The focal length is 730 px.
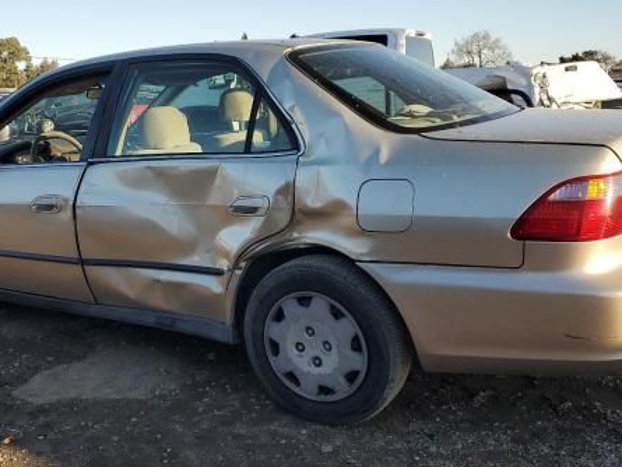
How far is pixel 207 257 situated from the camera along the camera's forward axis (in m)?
3.22

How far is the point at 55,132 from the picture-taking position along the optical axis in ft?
13.9

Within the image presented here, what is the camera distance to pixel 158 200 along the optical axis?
3295 millimetres

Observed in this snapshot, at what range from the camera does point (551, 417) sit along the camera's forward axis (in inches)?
123

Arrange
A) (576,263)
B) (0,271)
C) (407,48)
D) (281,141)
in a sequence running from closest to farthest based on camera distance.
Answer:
(576,263), (281,141), (0,271), (407,48)

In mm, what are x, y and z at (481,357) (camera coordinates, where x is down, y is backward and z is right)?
(462, -2780, 636)

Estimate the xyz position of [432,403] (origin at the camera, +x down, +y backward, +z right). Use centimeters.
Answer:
(75, -327, 53)

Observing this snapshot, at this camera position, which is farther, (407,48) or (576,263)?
(407,48)

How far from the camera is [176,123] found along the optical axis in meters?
3.45

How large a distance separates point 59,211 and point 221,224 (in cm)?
98

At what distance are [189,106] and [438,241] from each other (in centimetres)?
147

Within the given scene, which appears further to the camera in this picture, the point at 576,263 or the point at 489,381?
the point at 489,381

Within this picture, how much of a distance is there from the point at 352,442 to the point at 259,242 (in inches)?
35.3

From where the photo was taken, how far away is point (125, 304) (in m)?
3.57

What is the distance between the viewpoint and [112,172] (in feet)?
11.3

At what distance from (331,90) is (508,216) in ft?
3.11

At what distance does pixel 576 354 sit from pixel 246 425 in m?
1.37

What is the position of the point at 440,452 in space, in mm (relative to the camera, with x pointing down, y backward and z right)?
(852, -2890, 504)

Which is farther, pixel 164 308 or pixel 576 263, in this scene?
pixel 164 308

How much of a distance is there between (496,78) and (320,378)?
7.56 metres

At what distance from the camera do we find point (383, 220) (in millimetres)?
2753

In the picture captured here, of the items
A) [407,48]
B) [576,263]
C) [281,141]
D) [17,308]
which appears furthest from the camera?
[407,48]

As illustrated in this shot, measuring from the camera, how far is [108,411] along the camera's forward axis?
329 cm
